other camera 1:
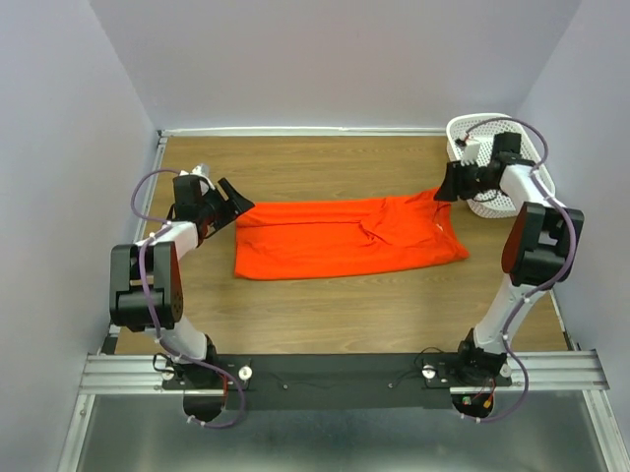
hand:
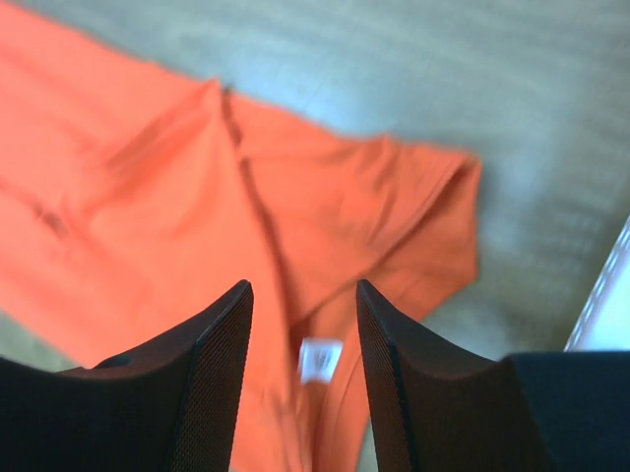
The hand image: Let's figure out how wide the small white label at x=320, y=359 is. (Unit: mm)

Approximately 23 mm.

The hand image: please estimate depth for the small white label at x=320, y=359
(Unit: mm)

The depth is 234 mm.

